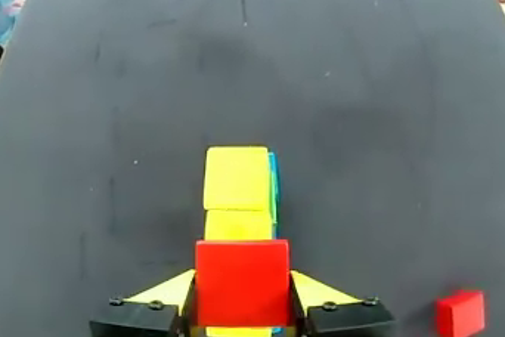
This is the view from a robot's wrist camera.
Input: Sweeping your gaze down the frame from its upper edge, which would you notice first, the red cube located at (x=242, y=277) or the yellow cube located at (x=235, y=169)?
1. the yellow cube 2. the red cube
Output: 1. the yellow cube
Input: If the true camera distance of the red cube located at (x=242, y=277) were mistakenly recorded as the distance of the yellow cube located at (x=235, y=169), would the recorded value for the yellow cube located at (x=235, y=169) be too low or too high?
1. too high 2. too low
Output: 2. too low
